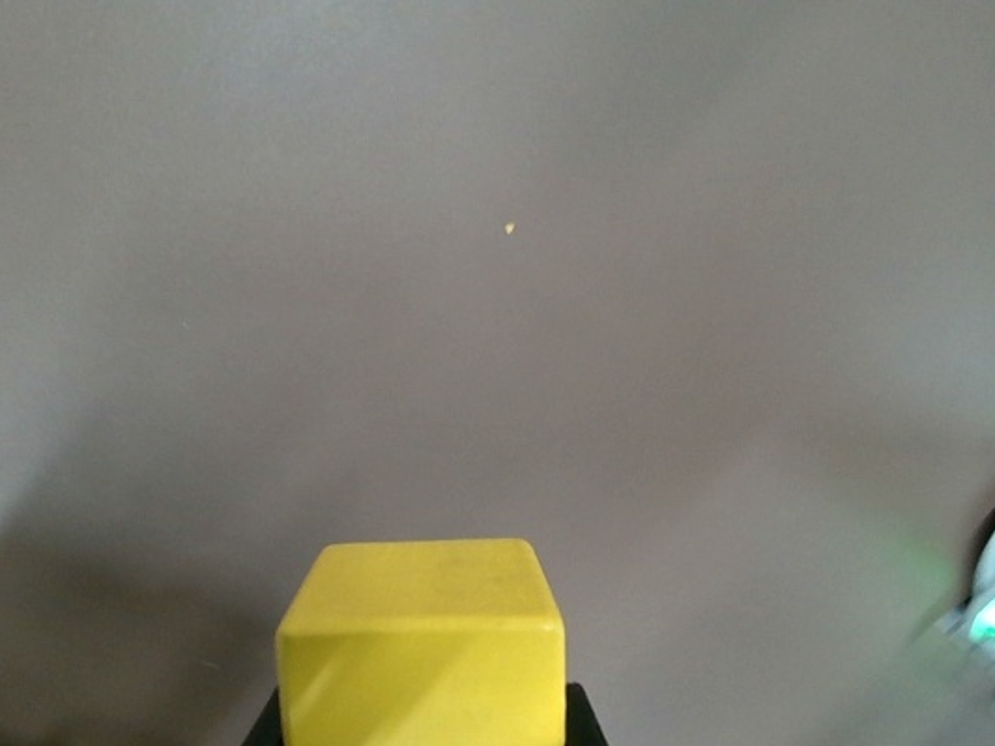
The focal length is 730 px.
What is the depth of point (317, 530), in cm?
42.3
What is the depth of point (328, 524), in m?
0.42
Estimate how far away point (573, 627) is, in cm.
50.2
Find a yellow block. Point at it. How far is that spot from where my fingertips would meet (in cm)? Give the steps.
Where the fingertips would meet: pixel (431, 715), depth ≈ 16.4 cm
Yellow block: pixel (423, 707), depth ≈ 12.9 cm
Forward = object depth - fingertip depth = 12.9 - 16.4 = -3.5 cm
Right of the fingertips ≈ 0.1 cm
Down from the fingertips ≈ -1.4 cm
Distance = sqrt(forward^2 + right^2 + down^2) = sqrt((-3.5)^2 + 0.1^2 + (-1.4)^2) = 3.8 cm
